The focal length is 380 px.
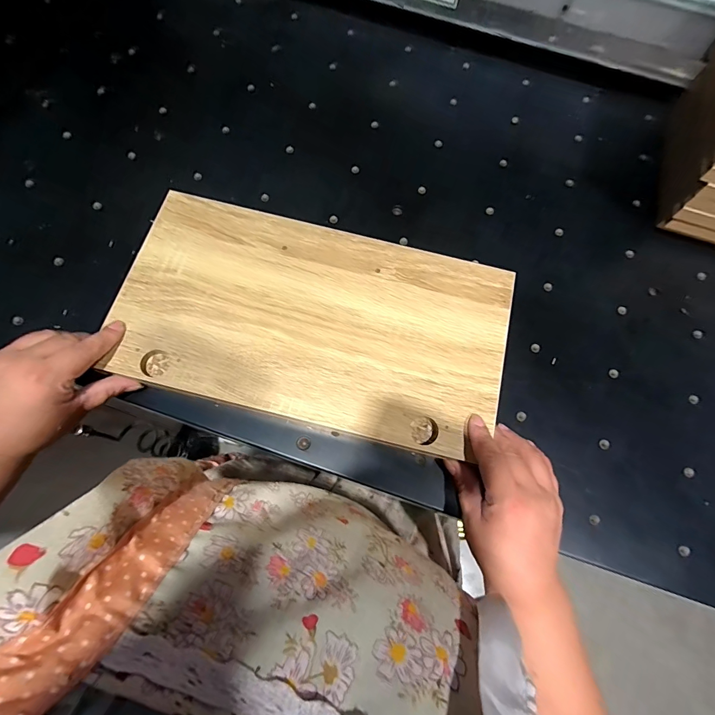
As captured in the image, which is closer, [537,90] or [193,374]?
[193,374]

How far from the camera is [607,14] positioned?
45.5 centimetres

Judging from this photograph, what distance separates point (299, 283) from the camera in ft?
1.24

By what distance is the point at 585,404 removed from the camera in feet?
1.25

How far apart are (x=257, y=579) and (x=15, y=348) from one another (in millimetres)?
287

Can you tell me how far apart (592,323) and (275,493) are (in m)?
0.37

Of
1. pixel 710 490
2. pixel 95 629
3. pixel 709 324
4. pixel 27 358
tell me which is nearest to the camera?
pixel 95 629

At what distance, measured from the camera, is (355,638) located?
16.0cm

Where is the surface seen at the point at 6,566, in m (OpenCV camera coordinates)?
(-0.124, 0.074, 0.133)

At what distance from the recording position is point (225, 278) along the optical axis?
37.6 cm

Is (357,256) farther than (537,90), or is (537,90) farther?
(537,90)

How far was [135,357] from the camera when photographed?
0.35 meters

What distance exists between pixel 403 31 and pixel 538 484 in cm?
61.0

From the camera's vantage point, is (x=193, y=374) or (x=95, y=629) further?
(x=193, y=374)

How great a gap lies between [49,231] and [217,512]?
0.42 meters

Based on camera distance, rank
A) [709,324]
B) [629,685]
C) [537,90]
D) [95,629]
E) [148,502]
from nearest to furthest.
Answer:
[95,629] → [148,502] → [709,324] → [537,90] → [629,685]

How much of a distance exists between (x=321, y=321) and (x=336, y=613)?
24.9 cm

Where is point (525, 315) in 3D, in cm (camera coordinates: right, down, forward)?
(17.8, -4.3, 40.7)

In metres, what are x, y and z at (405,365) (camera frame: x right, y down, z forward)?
(0.044, 0.009, 0.352)

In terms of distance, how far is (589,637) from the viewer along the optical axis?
1.09 m

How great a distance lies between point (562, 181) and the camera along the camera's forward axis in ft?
1.55

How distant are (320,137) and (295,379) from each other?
0.32 metres

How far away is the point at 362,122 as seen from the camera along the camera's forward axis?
492 millimetres
